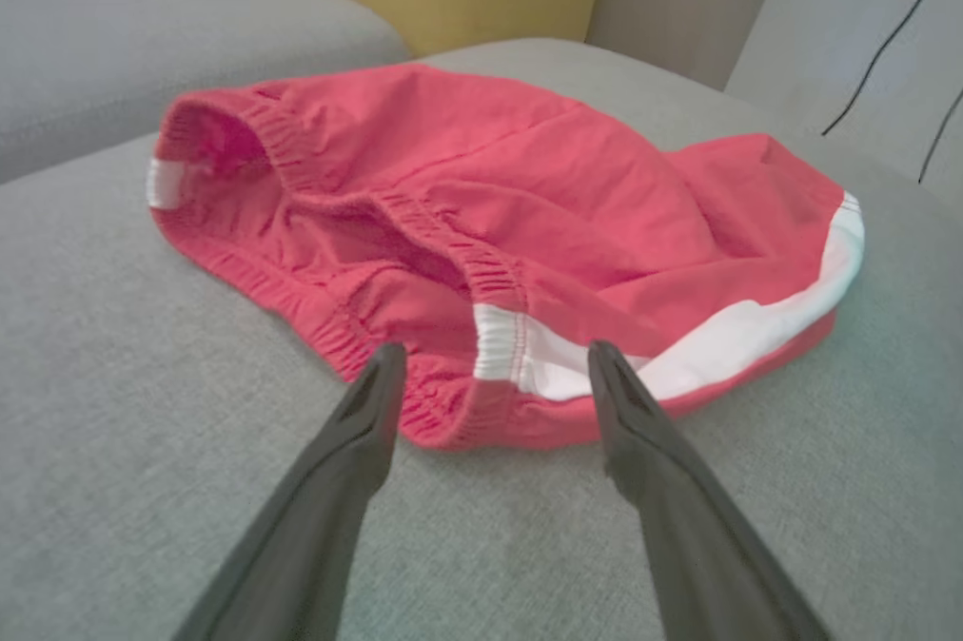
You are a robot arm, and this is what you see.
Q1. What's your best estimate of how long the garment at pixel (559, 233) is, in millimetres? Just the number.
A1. 276

